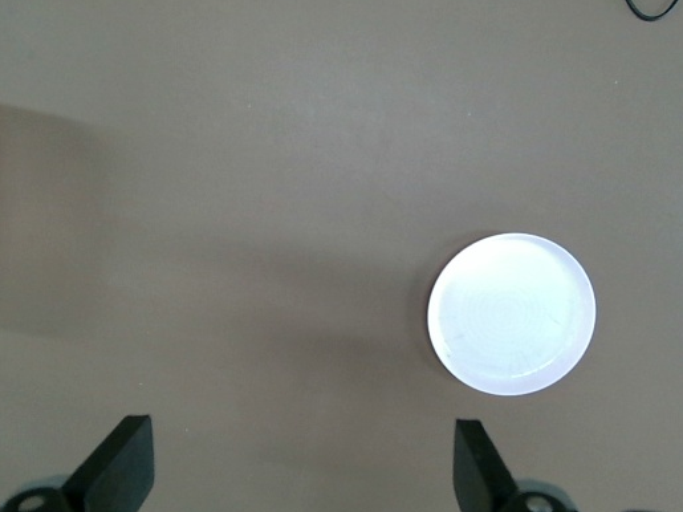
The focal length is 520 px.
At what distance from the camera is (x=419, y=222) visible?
579 mm

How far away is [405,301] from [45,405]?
0.455 metres

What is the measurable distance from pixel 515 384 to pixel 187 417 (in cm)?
39.1

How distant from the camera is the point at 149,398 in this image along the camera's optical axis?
0.622 m

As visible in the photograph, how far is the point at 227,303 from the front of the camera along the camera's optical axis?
60.0cm

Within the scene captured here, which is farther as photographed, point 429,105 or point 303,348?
point 303,348

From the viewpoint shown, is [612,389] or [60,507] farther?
[612,389]

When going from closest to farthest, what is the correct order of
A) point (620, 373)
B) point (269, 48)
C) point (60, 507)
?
1. point (60, 507)
2. point (269, 48)
3. point (620, 373)

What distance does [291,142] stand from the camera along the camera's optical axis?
0.570 m

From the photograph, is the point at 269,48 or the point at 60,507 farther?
the point at 269,48

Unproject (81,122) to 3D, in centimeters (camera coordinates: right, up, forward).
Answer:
(-29.4, 15.1, 57.4)

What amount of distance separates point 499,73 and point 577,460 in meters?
0.464

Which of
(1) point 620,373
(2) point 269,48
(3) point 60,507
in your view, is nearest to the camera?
(3) point 60,507

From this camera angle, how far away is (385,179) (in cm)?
57.3

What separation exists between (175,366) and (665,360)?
0.575 meters

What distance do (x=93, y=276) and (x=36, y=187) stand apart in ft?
0.395

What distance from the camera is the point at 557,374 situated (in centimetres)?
58.9

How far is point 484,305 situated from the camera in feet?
1.928

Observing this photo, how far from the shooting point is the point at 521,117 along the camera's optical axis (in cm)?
55.8

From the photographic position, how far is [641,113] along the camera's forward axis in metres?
0.553

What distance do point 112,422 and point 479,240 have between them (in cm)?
49.0

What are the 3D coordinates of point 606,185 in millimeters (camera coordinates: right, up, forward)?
(295, 79, 566)

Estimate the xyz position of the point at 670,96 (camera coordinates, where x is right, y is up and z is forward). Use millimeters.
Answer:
(358, 174, 549)
